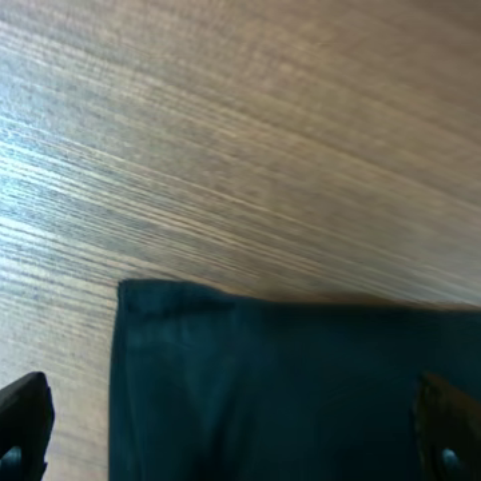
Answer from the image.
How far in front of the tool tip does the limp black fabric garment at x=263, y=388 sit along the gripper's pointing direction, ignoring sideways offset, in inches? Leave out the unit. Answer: 2.5
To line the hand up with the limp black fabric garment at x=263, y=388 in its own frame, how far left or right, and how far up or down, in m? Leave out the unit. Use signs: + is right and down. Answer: 0.012, 0.060
